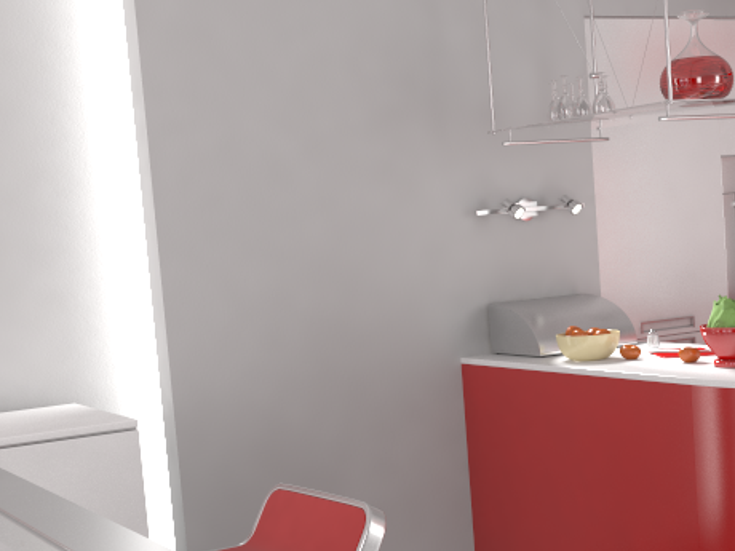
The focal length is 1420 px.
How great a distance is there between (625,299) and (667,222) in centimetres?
34

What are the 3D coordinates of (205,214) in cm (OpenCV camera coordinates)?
(-50, -18, 443)

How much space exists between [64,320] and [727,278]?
251 centimetres

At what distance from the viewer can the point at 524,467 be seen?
14.9 ft

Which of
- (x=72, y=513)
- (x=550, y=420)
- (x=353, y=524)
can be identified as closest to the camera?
(x=72, y=513)

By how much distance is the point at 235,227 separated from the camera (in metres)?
4.47

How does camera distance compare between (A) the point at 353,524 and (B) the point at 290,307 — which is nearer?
(A) the point at 353,524

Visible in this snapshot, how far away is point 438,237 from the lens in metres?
4.81

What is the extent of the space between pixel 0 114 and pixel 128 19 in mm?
478

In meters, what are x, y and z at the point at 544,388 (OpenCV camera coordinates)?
(0.55, 0.36, 4.41)

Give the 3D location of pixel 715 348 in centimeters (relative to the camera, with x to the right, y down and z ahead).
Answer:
(98, 21, 395)

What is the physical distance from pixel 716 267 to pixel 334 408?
5.53 feet

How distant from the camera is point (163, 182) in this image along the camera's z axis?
4370mm

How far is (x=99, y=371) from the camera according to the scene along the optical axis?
4.49 metres

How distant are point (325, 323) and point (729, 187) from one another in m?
1.78

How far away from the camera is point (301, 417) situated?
15.0ft

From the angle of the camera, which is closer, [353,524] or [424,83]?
[353,524]

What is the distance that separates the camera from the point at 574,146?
5.07 m

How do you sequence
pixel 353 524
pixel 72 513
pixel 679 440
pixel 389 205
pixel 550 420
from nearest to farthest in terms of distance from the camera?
1. pixel 72 513
2. pixel 353 524
3. pixel 679 440
4. pixel 550 420
5. pixel 389 205

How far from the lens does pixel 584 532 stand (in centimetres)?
428

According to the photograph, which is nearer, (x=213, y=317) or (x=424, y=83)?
(x=213, y=317)

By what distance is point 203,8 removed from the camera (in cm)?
443

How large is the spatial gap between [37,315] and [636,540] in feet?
6.36
